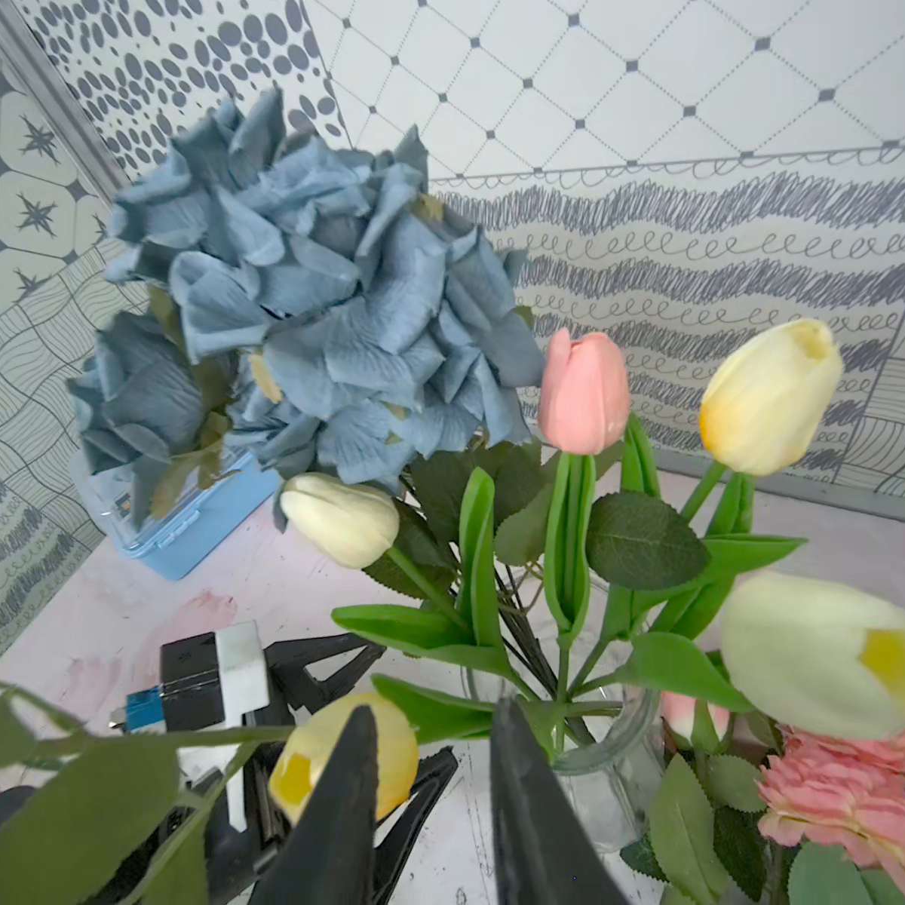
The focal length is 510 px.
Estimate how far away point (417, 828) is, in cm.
26.7
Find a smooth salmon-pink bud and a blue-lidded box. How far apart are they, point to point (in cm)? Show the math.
Smooth salmon-pink bud: pixel (585, 406), depth ≈ 18.2 cm
Blue-lidded box: pixel (173, 541), depth ≈ 55.4 cm
Offset in the image plane ≈ 35.2 cm
Depth offset = 55.4 − 18.2 = 37.2 cm
Total distance = √(offset in the image plane² + depth offset²) = √(35.2² + 37.2²) = 51.2 cm
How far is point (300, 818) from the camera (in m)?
0.07
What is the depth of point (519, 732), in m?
0.08
